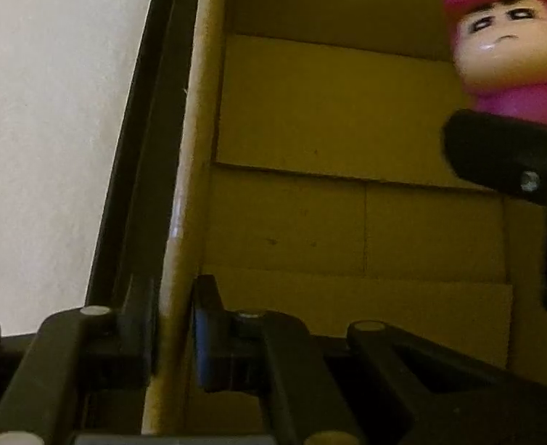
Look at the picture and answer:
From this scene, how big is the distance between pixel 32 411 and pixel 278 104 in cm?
18.1

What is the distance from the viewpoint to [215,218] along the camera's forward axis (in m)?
0.211

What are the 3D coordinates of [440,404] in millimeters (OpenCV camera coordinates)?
(24, 26, 72)

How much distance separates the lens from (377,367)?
85 mm

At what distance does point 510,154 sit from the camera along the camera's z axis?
9.9 centimetres

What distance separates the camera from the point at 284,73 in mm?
230

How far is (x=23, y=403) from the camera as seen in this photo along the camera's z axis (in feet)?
0.214

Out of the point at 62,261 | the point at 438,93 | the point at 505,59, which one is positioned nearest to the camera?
the point at 505,59

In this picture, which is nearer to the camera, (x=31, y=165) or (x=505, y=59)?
(x=505, y=59)

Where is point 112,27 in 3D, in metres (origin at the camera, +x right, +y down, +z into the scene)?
(-0.075, -0.092, 0.236)

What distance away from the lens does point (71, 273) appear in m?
0.208

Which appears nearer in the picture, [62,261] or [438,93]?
[62,261]

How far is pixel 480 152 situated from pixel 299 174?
0.117 metres

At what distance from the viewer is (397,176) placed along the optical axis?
224 mm

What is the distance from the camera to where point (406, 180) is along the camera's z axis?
0.224 metres

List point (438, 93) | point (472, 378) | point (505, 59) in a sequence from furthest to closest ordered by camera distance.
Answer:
point (438, 93) → point (505, 59) → point (472, 378)

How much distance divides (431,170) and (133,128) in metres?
0.127

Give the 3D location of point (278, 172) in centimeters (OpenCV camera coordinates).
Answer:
(0.2, -2.0, 22.0)

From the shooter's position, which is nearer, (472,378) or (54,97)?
(472,378)

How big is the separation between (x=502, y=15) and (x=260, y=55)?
13.0 centimetres

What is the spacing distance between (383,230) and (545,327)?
8.0cm

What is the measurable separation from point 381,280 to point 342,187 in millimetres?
41

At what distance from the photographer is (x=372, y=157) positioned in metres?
0.225
